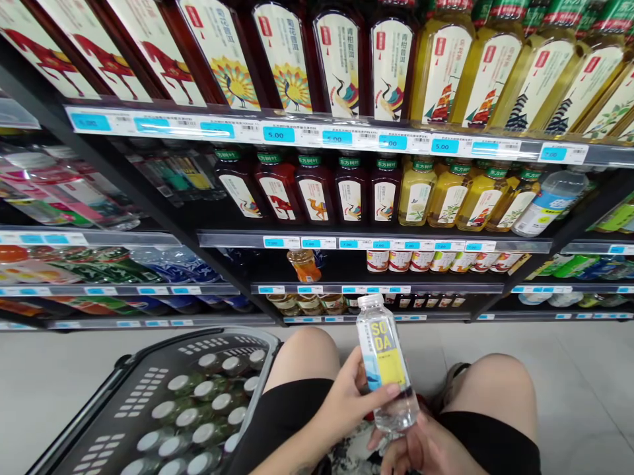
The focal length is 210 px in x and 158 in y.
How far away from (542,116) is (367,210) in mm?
374

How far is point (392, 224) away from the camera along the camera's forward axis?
52.5 cm

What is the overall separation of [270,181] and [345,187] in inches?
5.73

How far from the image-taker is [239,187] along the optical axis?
1.703 feet

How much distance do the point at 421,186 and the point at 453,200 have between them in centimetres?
8.9

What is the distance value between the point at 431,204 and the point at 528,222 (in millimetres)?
251

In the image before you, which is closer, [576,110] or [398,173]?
[576,110]

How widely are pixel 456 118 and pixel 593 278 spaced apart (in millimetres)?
955

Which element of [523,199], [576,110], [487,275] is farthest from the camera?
[487,275]

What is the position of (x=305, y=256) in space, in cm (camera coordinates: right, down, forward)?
(-2.7, 7.4, 66.8)

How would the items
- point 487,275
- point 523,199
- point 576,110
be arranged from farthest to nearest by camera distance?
point 487,275 → point 523,199 → point 576,110

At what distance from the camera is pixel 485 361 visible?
41.5 centimetres

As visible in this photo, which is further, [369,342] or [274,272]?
[274,272]

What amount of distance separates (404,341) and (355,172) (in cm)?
99.3

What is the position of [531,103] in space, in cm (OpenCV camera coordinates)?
(27.3, -24.4, 19.7)

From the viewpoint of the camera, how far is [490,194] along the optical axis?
354 mm

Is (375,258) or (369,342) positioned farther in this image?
(375,258)

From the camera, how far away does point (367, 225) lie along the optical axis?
536 millimetres

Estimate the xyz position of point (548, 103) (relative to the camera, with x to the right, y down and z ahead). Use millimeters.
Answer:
(296, -244, 189)

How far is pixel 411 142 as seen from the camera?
0.28 meters

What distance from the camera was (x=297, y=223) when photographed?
58.1cm

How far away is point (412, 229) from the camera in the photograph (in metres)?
0.53

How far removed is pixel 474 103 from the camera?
0.23m
